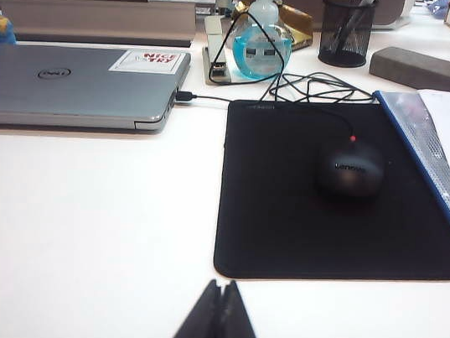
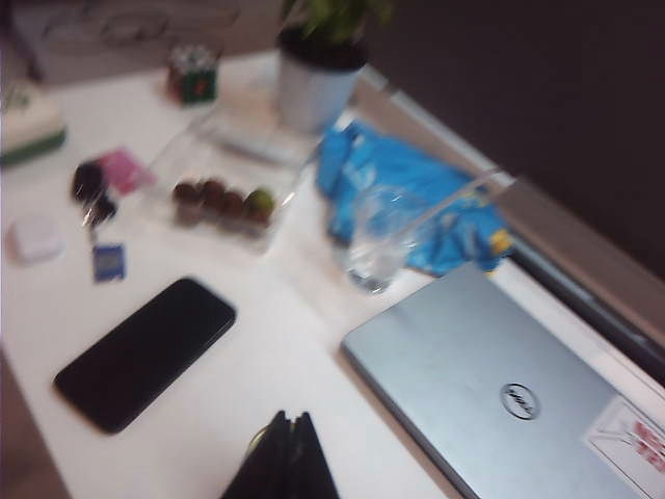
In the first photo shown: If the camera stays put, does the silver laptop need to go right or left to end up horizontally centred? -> right
